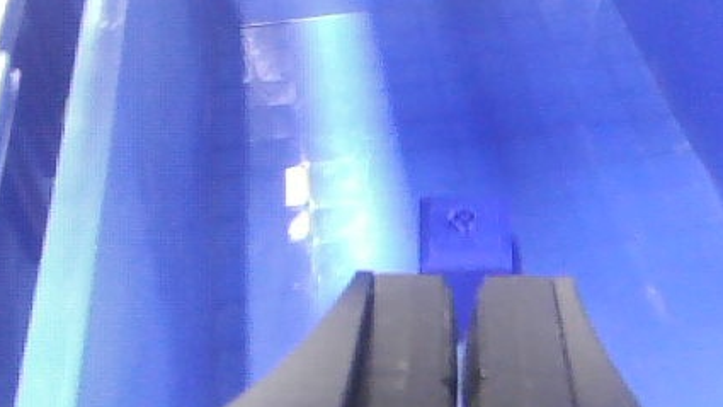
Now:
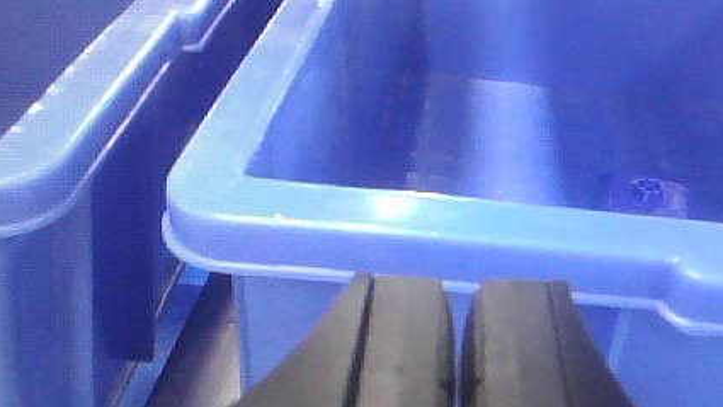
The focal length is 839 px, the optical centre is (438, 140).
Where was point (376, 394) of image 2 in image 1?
moved
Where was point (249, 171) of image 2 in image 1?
out of view
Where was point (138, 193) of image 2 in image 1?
out of view
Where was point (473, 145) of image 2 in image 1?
[306, 116]
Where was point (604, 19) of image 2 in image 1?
out of view
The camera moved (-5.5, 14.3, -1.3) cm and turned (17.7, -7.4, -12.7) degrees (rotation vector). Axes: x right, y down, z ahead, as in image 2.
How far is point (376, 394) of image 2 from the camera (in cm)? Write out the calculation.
In image 1: it moved, so can't triangulate
Depth by eye ≈ 9.2 cm
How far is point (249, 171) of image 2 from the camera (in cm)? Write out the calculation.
In image 1: out of view, so can't triangulate
Depth by eye ≈ 20.9 cm
